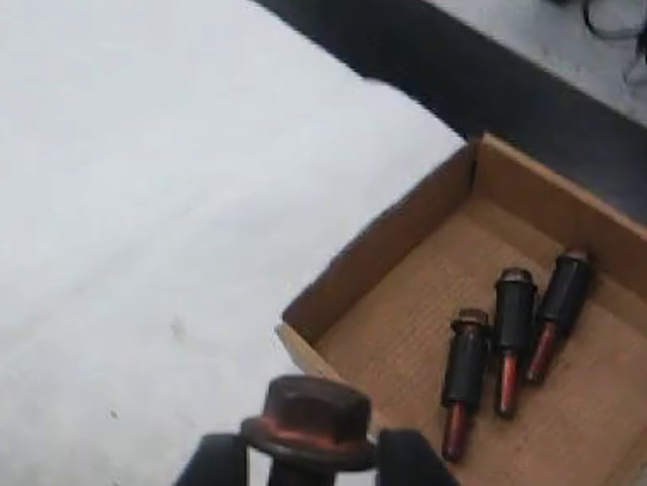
Prompt: What is the distance between the camera and the bolt at pixel column 307, row 418?
Response: 11.7 cm

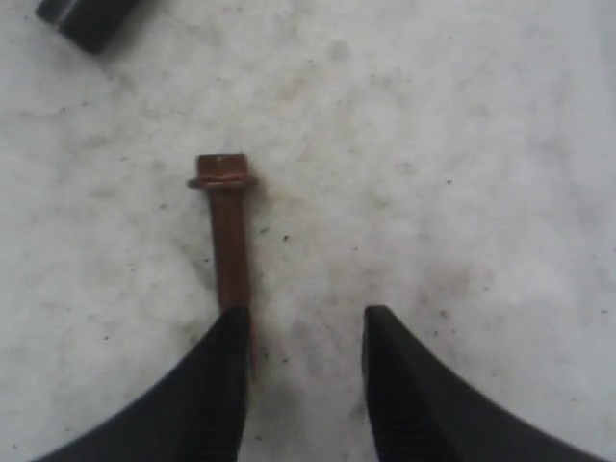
Prompt: What is the distance between the camera and the bolt at pixel column 228, row 232?
Response: 13.5 cm

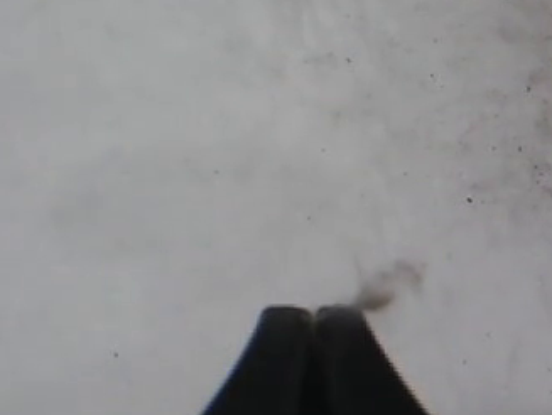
Prompt: What is the distance between the camera and the surface at column 365, row 73?
Response: 27.5 cm

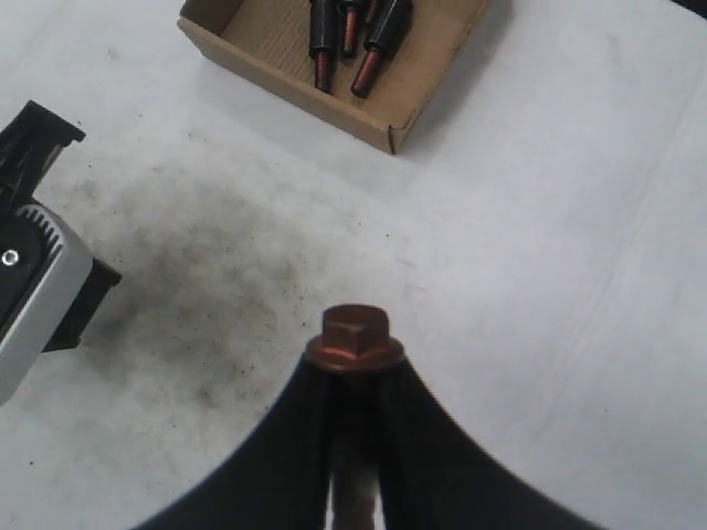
Prompt: What is the distance between the camera and the copper-coloured hex-head bolt at pixel column 354, row 329?
Response: 10.2 cm

